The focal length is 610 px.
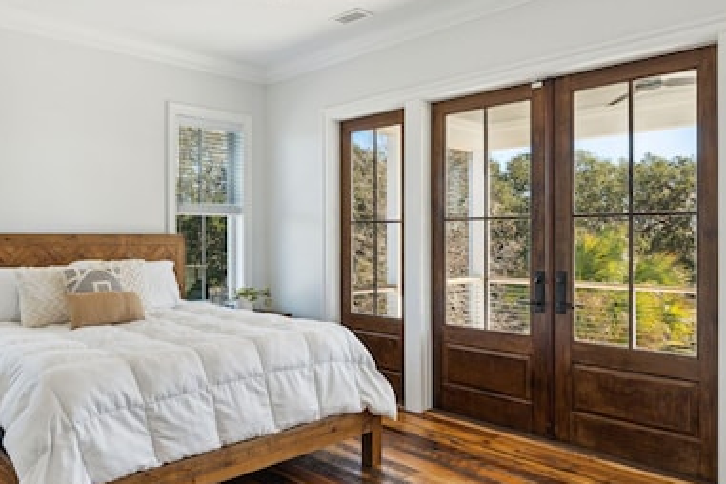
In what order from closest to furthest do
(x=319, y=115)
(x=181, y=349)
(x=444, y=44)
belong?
1. (x=181, y=349)
2. (x=444, y=44)
3. (x=319, y=115)

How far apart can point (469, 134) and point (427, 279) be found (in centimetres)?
106

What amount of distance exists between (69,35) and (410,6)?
2.45 m

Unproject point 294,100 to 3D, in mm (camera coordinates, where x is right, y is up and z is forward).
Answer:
(-625, 1265, 5401)

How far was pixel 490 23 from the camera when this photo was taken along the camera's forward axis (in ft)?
13.5

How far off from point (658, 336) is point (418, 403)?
1.64 metres

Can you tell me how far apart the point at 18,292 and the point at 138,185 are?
1483 mm

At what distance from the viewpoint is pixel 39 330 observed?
3.15m

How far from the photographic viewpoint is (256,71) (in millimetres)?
5516

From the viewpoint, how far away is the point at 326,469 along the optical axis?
11.0 ft

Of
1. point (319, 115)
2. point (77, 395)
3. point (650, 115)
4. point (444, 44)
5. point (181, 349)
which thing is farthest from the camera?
point (319, 115)

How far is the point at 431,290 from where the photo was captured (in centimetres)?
457

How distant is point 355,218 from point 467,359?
1.44 m

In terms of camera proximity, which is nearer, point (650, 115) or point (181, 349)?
point (181, 349)

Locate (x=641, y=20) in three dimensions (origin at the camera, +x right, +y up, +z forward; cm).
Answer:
(145, 118, 351)

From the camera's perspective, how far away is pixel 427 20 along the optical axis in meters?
4.35

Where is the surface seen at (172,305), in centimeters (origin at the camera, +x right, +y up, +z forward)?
(-137, -46, 424)

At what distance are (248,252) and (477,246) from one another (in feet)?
6.99

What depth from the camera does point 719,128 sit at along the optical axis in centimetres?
330

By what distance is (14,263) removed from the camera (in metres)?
3.84

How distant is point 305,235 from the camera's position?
17.3 feet

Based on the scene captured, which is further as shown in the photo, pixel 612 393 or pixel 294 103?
pixel 294 103

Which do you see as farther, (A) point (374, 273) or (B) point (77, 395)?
(A) point (374, 273)
